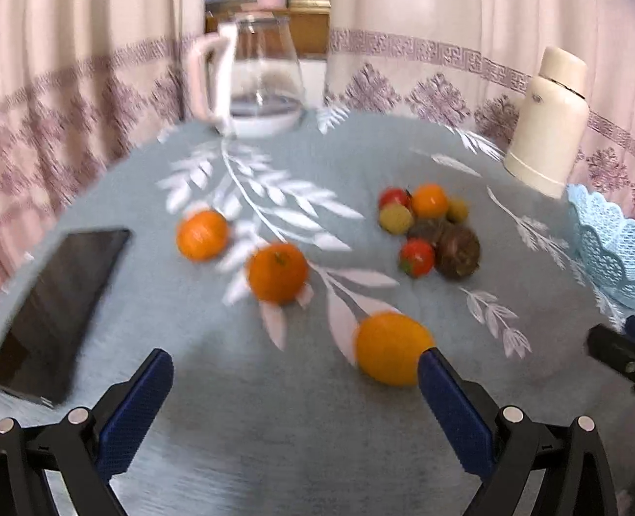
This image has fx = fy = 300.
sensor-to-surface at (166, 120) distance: 55.1 cm
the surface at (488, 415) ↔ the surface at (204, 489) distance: 11.7 cm
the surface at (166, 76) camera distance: 48.7 cm
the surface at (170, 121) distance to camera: 55.2 cm
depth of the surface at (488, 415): 6.6 cm
